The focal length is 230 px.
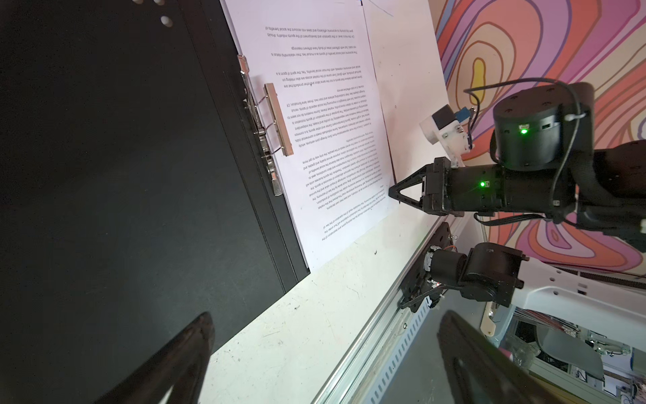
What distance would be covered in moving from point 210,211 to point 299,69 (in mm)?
186

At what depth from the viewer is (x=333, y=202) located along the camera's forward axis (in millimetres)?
311

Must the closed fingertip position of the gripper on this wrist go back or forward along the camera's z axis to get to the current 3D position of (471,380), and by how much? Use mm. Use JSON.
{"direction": "back", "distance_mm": 24}

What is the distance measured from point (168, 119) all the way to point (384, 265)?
1.146ft

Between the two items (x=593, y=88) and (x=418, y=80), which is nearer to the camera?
(x=593, y=88)

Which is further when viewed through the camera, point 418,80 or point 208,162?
point 418,80

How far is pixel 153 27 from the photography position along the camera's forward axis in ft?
0.61

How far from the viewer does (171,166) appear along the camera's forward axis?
7.70 inches

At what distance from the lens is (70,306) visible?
0.526 feet

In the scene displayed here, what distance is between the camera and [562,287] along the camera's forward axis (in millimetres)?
314

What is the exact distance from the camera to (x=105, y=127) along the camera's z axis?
17.0cm

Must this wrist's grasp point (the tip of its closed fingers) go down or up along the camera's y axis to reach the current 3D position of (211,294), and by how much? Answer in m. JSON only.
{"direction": "down", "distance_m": 0.035}

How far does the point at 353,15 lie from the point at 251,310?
39.0 cm

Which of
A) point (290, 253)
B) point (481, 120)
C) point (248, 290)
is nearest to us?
point (248, 290)

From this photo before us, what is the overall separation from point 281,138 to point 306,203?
0.08 m

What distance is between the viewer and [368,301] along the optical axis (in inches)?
14.27

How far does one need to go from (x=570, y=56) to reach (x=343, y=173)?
472mm

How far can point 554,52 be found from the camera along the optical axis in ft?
1.37

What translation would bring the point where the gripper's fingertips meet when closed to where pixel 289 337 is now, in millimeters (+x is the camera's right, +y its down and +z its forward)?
(-42, 106, 181)

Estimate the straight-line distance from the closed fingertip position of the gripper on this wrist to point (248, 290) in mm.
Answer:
170

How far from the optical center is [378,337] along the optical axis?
1.239 feet

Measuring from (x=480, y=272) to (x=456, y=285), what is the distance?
0.06m

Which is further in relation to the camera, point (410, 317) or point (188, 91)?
point (410, 317)

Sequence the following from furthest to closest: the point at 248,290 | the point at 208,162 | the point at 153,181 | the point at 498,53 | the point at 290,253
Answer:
the point at 498,53 → the point at 290,253 → the point at 248,290 → the point at 208,162 → the point at 153,181

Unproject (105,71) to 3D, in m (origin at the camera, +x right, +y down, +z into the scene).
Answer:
(-0.165, -0.089, 0.169)

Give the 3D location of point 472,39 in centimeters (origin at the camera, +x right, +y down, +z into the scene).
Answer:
(31.9, -32.2, 48.9)

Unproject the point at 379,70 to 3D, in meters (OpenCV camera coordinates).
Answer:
(0.089, -0.195, 0.369)
